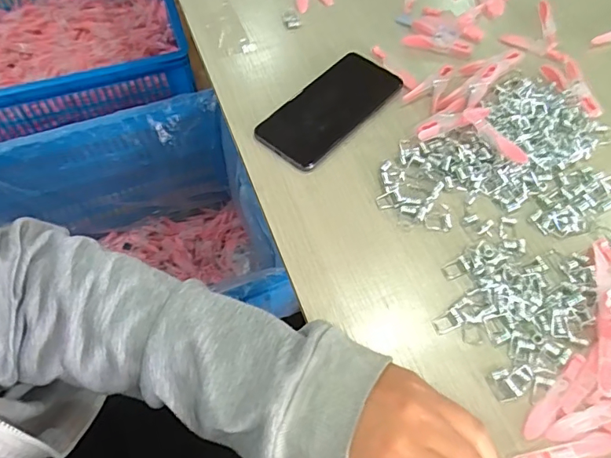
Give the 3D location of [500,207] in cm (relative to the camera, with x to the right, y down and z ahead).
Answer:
(18.1, -2.0, 44.1)

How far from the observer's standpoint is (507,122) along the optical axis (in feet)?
1.60

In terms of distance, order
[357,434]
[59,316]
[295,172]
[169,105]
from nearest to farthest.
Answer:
[357,434], [59,316], [295,172], [169,105]

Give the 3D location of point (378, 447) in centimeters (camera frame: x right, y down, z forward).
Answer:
(4.1, 12.2, 26.6)

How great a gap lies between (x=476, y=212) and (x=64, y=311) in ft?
1.14

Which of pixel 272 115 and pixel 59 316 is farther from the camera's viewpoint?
pixel 272 115

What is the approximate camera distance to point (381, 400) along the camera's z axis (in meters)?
0.28

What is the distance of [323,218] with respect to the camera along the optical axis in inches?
16.92

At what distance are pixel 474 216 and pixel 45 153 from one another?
86.8 centimetres

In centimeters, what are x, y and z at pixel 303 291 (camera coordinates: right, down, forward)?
(-0.2, 5.2, 39.9)

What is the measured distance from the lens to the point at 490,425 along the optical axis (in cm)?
34.3

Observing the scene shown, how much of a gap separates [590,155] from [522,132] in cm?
7.1

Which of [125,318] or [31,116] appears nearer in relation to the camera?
[125,318]

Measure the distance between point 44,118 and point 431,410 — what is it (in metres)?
1.13

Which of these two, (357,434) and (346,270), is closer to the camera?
(357,434)

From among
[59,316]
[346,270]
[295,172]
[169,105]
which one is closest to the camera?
[59,316]

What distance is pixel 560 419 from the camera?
0.34 meters

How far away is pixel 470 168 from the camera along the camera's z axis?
1.503 feet

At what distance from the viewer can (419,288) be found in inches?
15.62

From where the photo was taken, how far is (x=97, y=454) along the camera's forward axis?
420 millimetres

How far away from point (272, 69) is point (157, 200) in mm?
751

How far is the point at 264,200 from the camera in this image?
0.44 meters

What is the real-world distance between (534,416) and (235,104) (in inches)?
15.46
